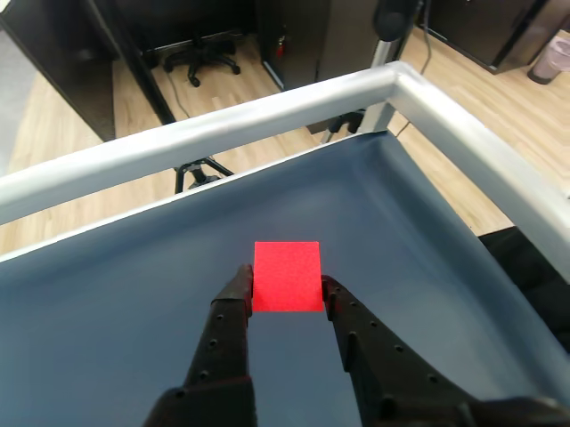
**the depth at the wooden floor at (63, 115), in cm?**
141.4 cm

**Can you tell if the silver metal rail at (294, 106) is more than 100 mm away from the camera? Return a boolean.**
true

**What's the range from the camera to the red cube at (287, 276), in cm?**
12.4 cm

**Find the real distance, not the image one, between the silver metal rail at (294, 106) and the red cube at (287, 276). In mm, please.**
177 mm

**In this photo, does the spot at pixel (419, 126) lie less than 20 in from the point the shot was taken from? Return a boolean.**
true

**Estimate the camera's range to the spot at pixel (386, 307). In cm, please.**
21.6 cm

